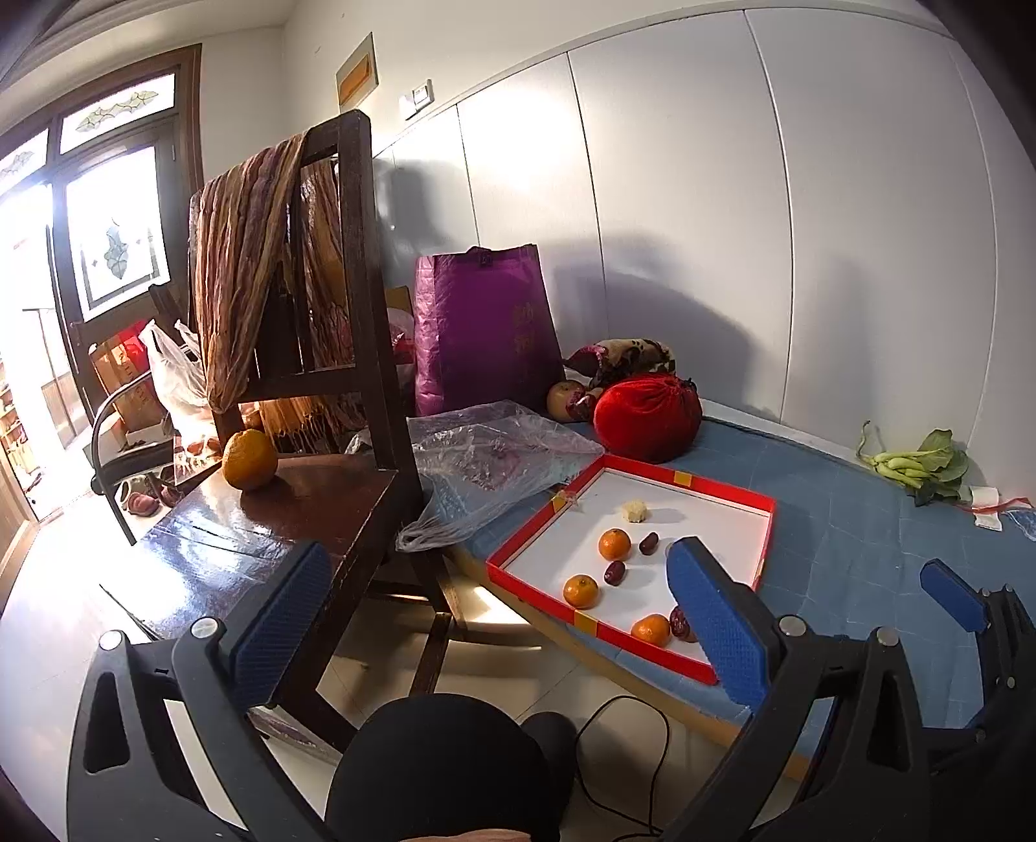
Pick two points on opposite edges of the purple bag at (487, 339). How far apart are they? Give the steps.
Actual span ≈ 24.7 cm
Edge pixels: (485, 249), (490, 402)
Apparent span = √((490 − 485)² + (402 − 249)²) = 153 px
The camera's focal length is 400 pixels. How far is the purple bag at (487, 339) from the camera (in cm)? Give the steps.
Distance from the camera = focal length × actual span / apparent span = 400 × 24.7 / 153 = 64.6 cm
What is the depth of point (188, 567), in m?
0.329
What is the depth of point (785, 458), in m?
0.493
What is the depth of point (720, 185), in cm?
49.2
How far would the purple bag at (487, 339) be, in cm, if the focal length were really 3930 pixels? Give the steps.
Distance from the camera = focal length × actual span / apparent span = 3930 × 24.7 / 153 = 634.5 cm
